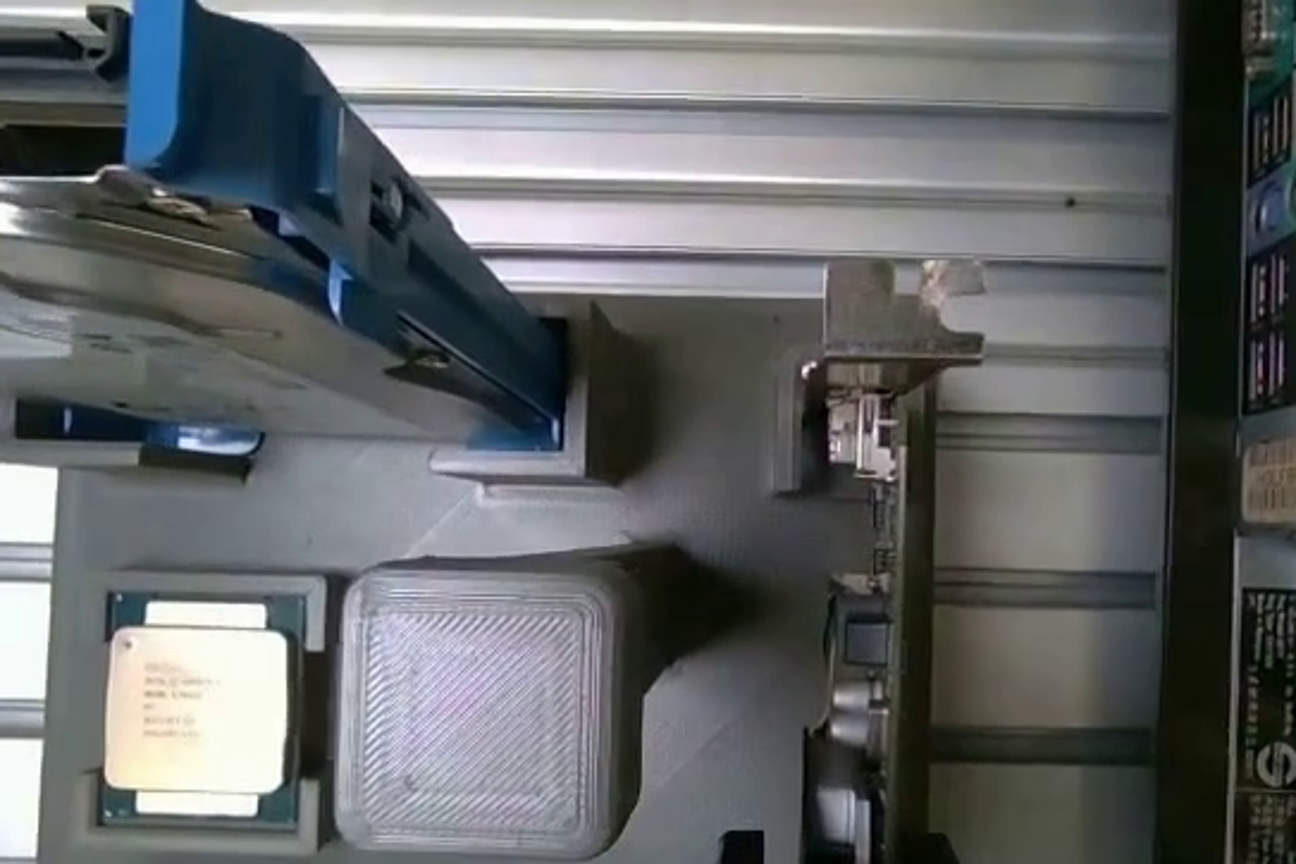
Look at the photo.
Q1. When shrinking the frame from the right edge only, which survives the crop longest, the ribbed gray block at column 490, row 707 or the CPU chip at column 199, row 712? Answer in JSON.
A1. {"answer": "the CPU chip"}

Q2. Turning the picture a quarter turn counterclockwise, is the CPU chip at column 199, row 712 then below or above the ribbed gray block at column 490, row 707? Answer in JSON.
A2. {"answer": "below"}

